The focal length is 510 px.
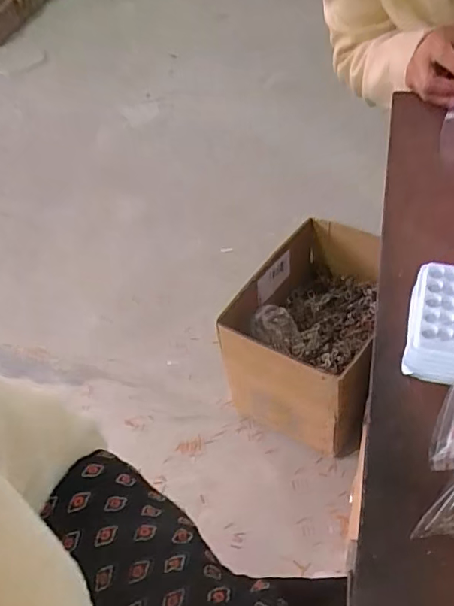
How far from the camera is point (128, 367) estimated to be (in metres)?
1.430

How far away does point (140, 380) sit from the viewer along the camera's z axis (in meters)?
1.379

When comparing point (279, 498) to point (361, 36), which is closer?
point (361, 36)

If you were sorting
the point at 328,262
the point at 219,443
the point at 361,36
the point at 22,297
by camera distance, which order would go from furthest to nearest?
the point at 22,297 > the point at 328,262 > the point at 219,443 > the point at 361,36

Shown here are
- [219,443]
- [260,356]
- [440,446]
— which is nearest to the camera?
[440,446]

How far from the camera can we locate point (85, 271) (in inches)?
66.59

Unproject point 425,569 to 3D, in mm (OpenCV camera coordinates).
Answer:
(126, 171, 291)

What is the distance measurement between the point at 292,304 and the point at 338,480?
41.8cm

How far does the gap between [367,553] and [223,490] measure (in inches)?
33.78

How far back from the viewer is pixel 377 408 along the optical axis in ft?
1.252

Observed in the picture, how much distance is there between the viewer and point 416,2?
749mm

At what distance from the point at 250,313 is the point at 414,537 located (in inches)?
30.42

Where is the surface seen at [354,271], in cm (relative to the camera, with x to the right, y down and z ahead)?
(32.6, -7.4, 130.2)

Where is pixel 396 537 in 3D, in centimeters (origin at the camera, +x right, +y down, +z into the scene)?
(11.2, 15.6, 30.8)

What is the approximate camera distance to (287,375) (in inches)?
37.08

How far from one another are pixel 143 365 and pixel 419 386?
1.099 metres

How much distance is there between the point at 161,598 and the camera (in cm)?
25.4

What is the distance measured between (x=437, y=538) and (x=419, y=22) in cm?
75.2

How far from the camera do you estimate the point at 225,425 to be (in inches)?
47.13

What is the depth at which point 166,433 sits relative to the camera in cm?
123.0

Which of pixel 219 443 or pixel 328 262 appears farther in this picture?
pixel 328 262

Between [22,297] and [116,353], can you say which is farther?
[22,297]

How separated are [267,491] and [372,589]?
83.7 centimetres
